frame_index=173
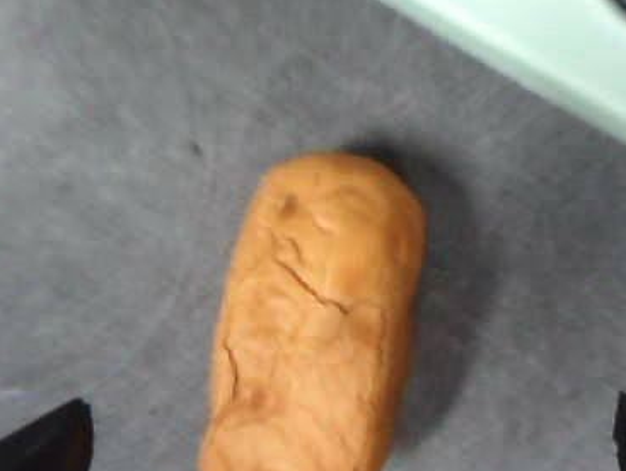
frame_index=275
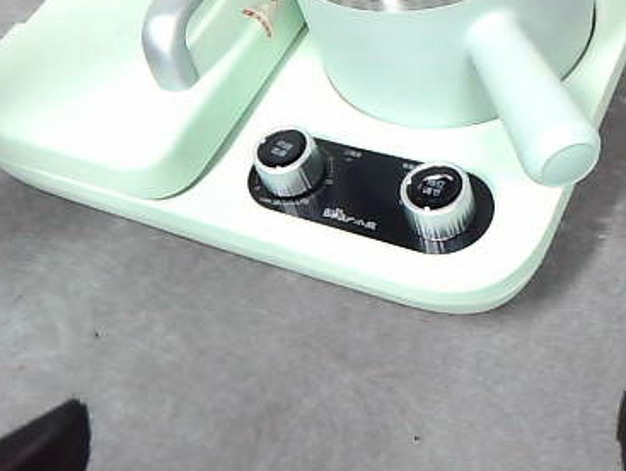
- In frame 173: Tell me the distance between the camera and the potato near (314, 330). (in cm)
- 17.7 centimeters
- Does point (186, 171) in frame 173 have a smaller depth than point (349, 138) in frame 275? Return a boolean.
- true
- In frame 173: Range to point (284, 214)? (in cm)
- 18.7 centimeters
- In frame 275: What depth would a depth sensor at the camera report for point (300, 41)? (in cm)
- 46.5 centimeters
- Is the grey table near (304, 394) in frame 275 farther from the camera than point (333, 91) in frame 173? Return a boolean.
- true
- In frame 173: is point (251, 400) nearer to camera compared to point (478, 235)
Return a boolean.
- true
